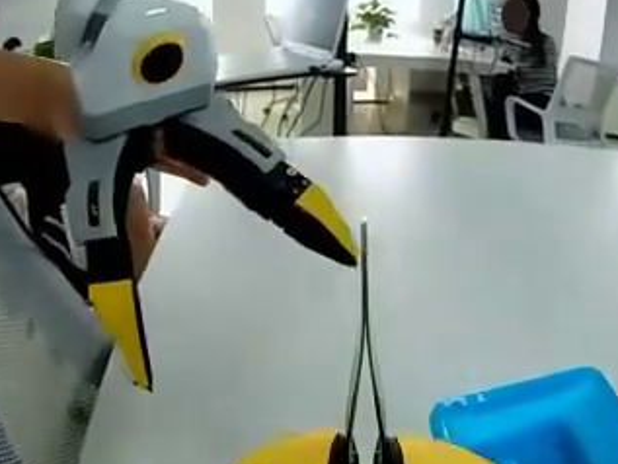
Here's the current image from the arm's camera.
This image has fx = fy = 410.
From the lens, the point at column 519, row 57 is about 1.905 m away.
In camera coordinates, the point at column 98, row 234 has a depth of 0.178 m.
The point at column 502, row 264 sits 0.396 m from the camera.
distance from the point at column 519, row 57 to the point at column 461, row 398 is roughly 2.266 m
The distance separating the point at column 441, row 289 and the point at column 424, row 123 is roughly 2.621 m.
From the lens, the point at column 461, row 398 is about 0.202 m away.
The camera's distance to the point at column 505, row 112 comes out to 2.047 m.
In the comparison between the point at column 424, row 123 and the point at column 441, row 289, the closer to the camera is the point at column 441, row 289.
